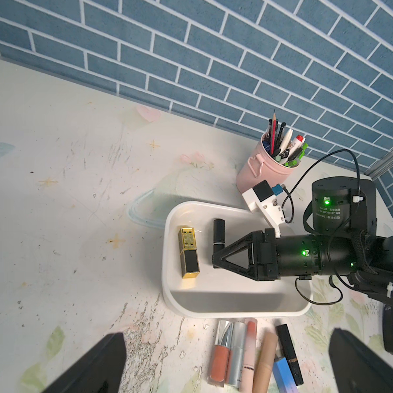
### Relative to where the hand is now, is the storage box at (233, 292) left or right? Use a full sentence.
The storage box at (233, 292) is positioned to the gripper's right.

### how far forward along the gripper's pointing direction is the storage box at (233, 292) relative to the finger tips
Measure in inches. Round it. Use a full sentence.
The along-axis distance from the fingertips to the storage box at (233, 292) works out to 8 inches.

